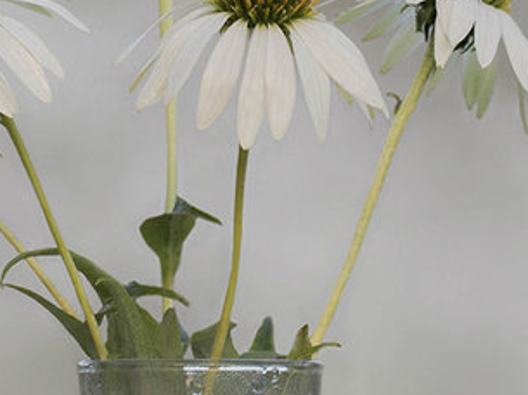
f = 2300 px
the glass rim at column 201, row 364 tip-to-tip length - 0.070 metres
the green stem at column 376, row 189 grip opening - 0.003 metres
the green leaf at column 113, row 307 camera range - 0.674 metres
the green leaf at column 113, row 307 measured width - 0.017 metres
